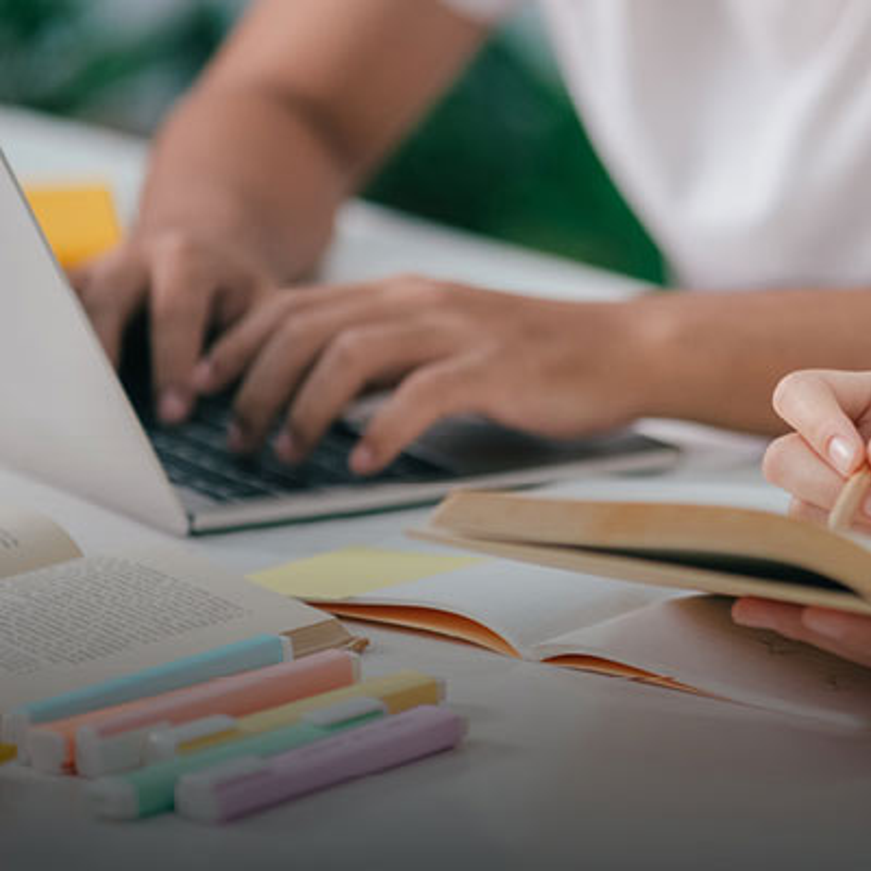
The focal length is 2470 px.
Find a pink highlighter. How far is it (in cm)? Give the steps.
Location: (177, 708)
Opposite edges: (33, 756), (356, 660)
Apparent span = sqrt((356 - 33)**2 + (756 - 660)**2) = 337 px
Actual span ~ 12.8 cm
Distance from the camera = focal length * actual span / apparent span = 2470 * 12.8 / 337 = 93.8 cm
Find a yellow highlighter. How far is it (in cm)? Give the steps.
Location: (292, 713)
Opposite edges: (146, 747), (440, 682)
Apparent span = sqrt((440 - 146)**2 + (747 - 682)**2) = 301 px
Actual span ~ 11.5 cm
Distance from the camera = focal length * actual span / apparent span = 2470 * 11.5 / 301 = 94.4 cm
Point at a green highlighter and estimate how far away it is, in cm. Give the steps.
Location: (268, 743)
Opposite edges: (92, 806), (384, 704)
Apparent span = sqrt((384 - 92)**2 + (806 - 704)**2) = 309 px
Actual span ~ 11.2 cm
Distance from the camera = focal length * actual span / apparent span = 2470 * 11.2 / 309 = 89.5 cm
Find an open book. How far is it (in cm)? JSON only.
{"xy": [591, 626], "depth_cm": 107.3}
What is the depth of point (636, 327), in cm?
144.8
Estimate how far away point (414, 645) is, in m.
1.084
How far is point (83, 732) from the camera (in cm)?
92.2
